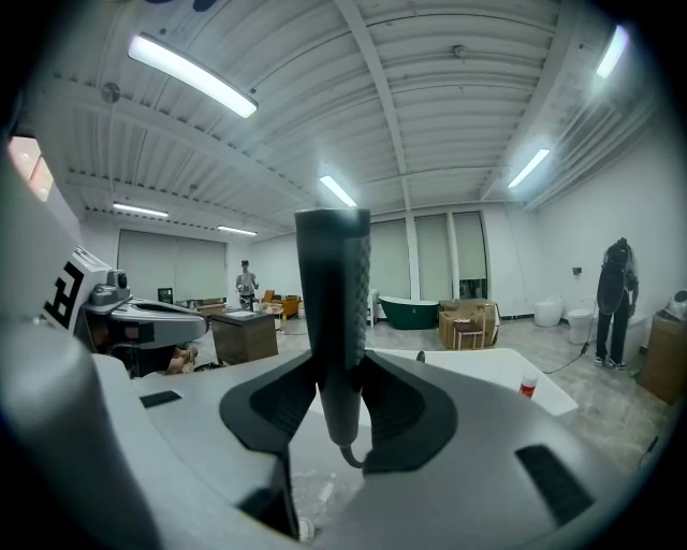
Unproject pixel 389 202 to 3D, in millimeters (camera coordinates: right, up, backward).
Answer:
(1072, 1707, -3696)

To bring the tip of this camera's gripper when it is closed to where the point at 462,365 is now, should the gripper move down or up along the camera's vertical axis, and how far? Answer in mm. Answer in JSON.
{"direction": "down", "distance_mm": 621}

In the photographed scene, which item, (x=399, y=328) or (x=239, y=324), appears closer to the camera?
(x=239, y=324)

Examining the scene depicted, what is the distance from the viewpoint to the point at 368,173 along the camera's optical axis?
2.528 metres

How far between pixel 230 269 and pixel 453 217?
7085 millimetres

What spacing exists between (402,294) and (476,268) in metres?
1.885

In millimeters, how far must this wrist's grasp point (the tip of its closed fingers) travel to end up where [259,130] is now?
2364

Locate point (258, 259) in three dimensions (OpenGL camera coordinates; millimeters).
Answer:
(-3350, 511, -5819)

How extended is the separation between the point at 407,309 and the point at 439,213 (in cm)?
240.1

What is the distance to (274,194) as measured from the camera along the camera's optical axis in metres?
3.001

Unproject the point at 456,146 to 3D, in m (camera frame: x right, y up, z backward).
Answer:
(1.590, 1.795, -1.687)

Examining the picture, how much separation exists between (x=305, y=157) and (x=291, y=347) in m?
3.025

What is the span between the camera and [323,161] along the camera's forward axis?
2156 mm

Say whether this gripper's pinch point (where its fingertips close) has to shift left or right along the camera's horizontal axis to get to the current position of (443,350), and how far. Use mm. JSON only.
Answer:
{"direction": "right", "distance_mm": 1466}

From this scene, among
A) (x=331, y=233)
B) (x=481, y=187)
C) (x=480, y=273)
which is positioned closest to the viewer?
(x=331, y=233)

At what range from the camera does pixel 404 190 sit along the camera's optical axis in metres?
2.797

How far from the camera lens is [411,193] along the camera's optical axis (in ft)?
10.441

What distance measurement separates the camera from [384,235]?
13.290 feet

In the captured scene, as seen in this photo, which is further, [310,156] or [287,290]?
[287,290]

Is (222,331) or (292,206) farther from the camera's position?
(292,206)

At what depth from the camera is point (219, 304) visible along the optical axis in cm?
478.1

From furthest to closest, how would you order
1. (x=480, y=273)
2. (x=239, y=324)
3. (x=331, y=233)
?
(x=480, y=273), (x=239, y=324), (x=331, y=233)

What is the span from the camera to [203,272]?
4481 millimetres

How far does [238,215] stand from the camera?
364.2cm

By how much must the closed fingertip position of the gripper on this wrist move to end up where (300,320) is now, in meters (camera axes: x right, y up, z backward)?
(-1.239, -1.278, -4.207)

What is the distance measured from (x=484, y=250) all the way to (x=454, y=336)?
2419 millimetres

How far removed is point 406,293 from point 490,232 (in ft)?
8.052
